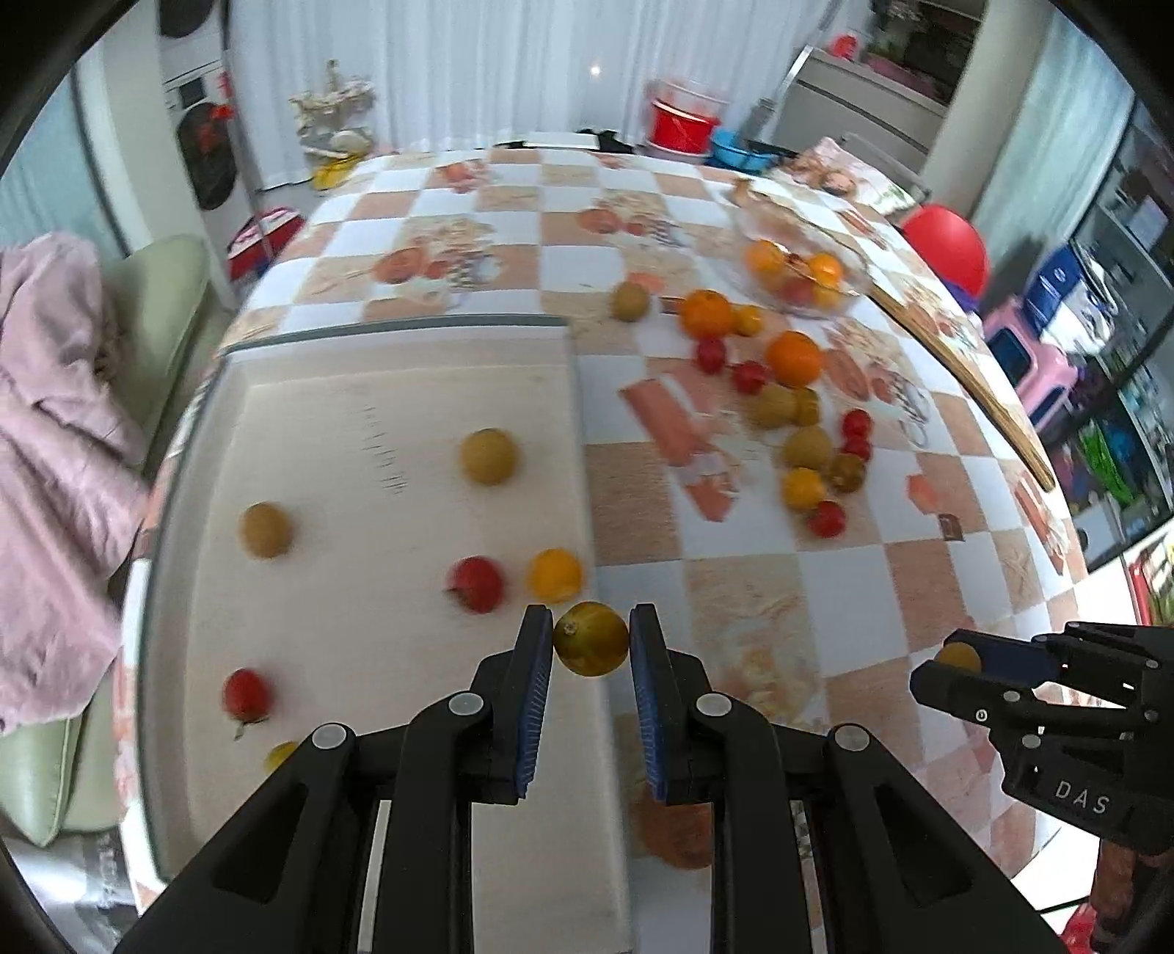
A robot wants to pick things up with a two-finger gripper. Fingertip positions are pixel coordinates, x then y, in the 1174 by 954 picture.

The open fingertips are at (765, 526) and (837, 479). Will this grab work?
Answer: No

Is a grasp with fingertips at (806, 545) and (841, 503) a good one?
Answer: Yes

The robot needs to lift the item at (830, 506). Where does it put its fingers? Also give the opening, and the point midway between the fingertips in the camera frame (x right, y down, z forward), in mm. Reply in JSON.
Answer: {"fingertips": [[776, 463], [845, 553]], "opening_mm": 62, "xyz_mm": [118, 3, 223]}

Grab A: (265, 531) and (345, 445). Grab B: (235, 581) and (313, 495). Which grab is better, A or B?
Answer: B

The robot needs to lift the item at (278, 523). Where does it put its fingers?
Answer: [[245, 575], [300, 500]]

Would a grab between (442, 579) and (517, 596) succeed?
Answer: Yes

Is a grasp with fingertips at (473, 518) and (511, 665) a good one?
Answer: Yes

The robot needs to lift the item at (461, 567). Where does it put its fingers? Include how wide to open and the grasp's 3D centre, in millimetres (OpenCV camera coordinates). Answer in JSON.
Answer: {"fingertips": [[436, 639], [523, 544]], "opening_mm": 56, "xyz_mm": [-46, 37, 182]}

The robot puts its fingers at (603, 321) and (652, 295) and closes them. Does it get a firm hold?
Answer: Yes

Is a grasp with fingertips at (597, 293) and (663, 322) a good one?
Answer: Yes

